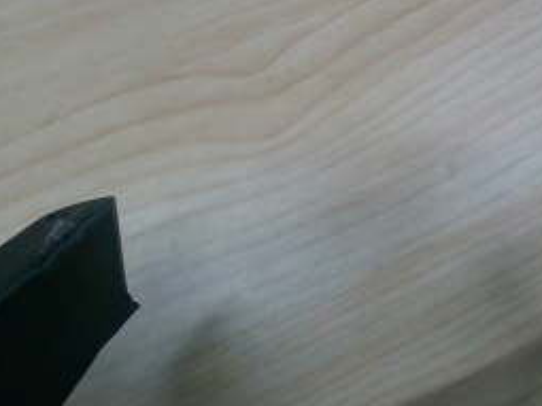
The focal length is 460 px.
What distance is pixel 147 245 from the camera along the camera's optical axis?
12.6 centimetres

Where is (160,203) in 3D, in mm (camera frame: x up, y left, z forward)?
(0, 30, 131)

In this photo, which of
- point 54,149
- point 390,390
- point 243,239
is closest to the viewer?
point 390,390

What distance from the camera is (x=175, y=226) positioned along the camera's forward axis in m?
0.13

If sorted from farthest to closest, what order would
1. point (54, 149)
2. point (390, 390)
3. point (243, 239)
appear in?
point (54, 149)
point (243, 239)
point (390, 390)

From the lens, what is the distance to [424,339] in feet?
0.34

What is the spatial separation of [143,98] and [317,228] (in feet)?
0.24

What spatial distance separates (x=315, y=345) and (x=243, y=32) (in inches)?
4.11

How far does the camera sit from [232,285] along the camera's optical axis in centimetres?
11.7

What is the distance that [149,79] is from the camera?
153 mm

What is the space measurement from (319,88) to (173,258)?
2.60 inches

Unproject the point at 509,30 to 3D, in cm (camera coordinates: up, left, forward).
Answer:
(5.4, -7.4, 13.8)

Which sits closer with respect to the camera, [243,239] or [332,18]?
[243,239]

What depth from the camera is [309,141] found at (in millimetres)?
132

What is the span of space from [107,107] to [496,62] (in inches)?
4.77

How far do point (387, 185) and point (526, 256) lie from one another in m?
0.04

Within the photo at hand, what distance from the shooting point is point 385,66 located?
5.49 inches

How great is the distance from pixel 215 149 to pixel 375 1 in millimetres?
75

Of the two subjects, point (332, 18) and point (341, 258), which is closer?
point (341, 258)

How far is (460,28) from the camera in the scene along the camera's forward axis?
0.14 metres

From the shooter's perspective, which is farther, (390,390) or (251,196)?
(251,196)

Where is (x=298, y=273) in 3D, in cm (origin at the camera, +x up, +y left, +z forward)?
(-1.8, -0.7, 11.6)

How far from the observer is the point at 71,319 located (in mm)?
74
